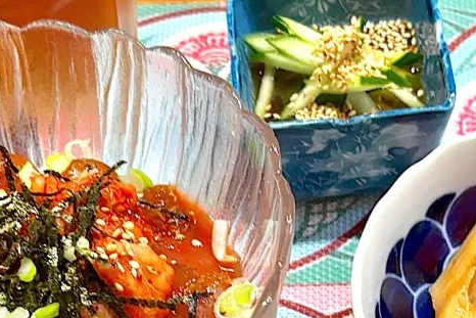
Query: Of the spot at (152, 276) and the spot at (44, 109), which sits deeper in the scene? Use a full sentence.
Result: Comparing how far the spot at (152, 276) and the spot at (44, 109) are from the camera, the farther is the spot at (44, 109).
Query: What is the depth value of the cucumber slice seen at (281, 61) (cm)? Use a full sentence.
Result: In this image, the depth of the cucumber slice seen at (281, 61) is roughly 47.1 cm.
Query: Quick one: depth of the blue square dish (cm)? Use a full sentence.
Result: The z-distance from the camera to the blue square dish is 43.5 cm.
Query: Give me the depth of the spot at (383, 137). Give it in cm. Use a full sentence.
Result: The spot at (383, 137) has a depth from the camera of 43.7 cm.
Query: How far off is the spot at (383, 137) from the blue square dish seen at (357, 136) (cm)? Use a full sentence.
Result: The Euclidean distance from the blue square dish seen at (357, 136) to the spot at (383, 137) measures 0.9 cm.
Query: Less than 73 cm from the camera: is that where the spot at (415, 260) is? Return a boolean.
Result: true
Query: Please compute the straight-line distance between the cucumber slice seen at (281, 61) and the spot at (152, 276). Give it in cm. Use a full sentence.
Result: A straight line from the cucumber slice seen at (281, 61) to the spot at (152, 276) would be 11.9 cm long.
